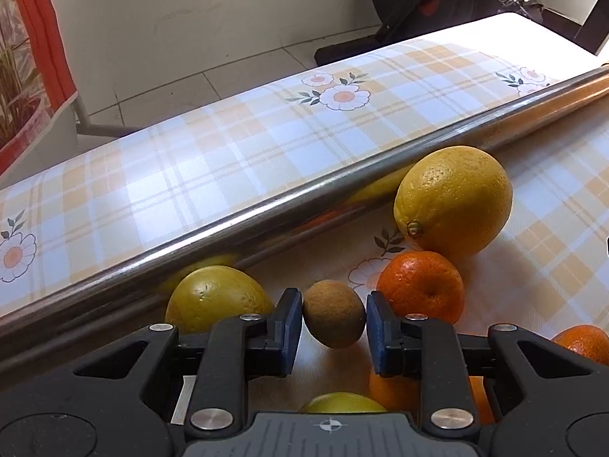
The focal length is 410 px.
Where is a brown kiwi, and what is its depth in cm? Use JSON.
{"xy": [334, 314], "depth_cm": 13.9}
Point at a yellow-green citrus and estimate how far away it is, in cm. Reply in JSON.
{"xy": [217, 300], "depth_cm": 14.7}
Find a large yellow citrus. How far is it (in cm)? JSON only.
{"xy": [454, 210], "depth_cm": 17.7}
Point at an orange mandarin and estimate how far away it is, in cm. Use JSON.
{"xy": [421, 289], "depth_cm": 16.4}
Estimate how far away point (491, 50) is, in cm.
38.4
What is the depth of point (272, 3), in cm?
124.1
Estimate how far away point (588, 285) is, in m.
0.196
